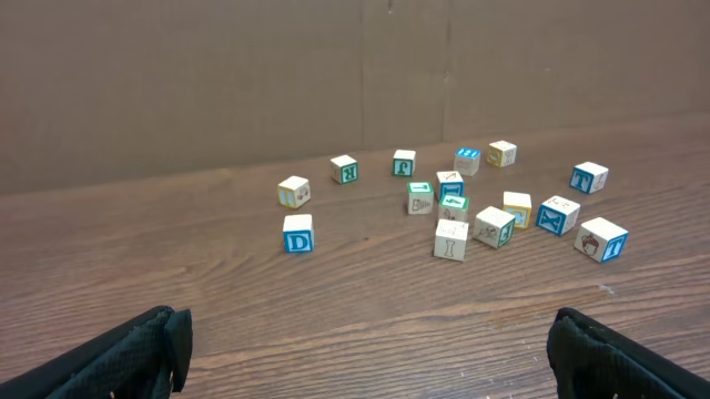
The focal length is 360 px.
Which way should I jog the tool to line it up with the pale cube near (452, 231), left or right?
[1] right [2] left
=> 1
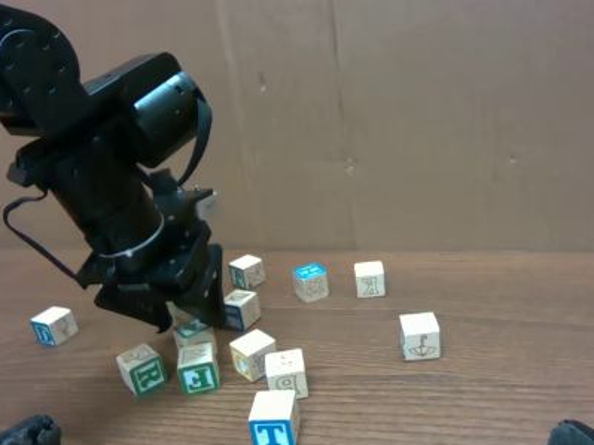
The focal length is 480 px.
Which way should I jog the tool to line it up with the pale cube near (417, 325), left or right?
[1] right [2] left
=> 1
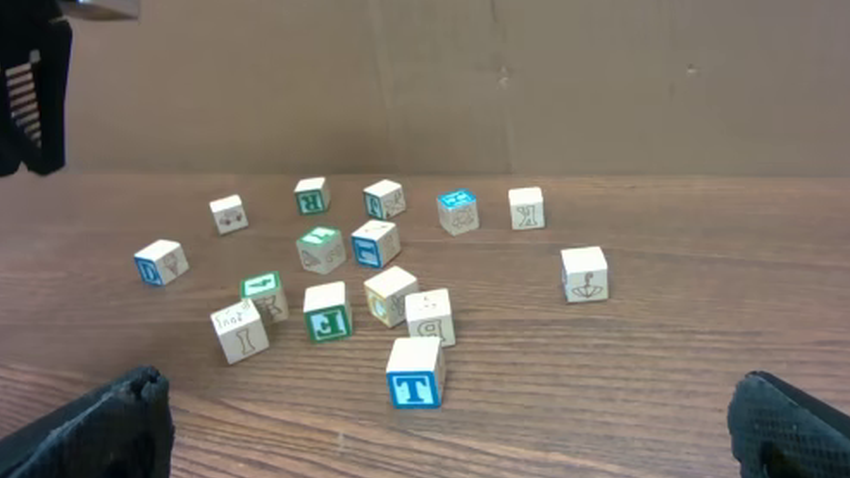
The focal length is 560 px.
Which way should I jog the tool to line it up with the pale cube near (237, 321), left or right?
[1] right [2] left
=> 2
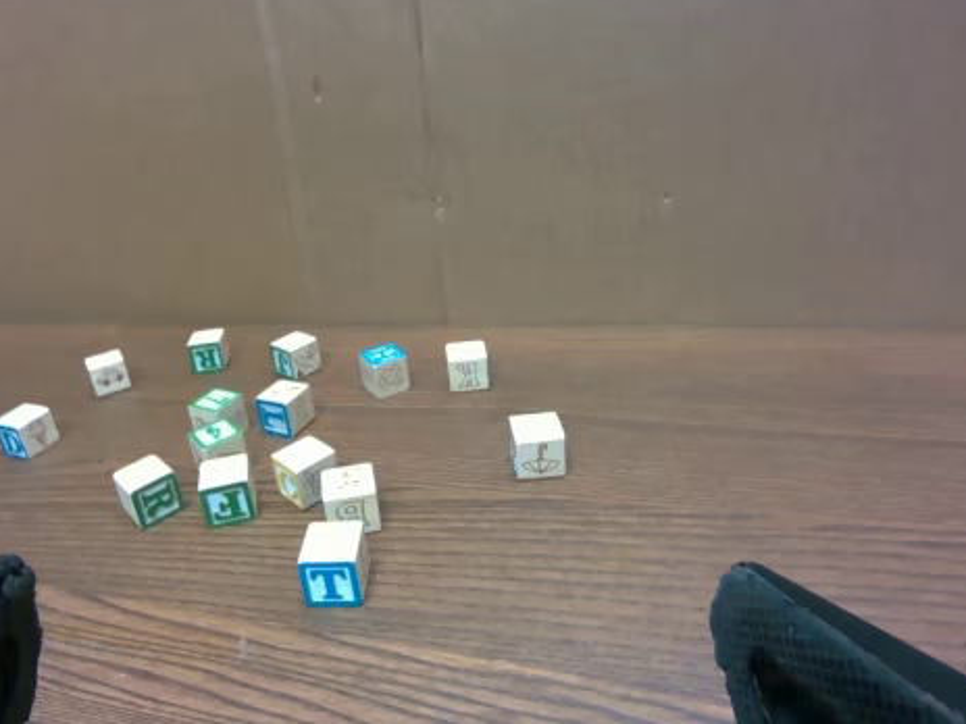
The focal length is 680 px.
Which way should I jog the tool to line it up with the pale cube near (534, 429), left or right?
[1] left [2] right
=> 2
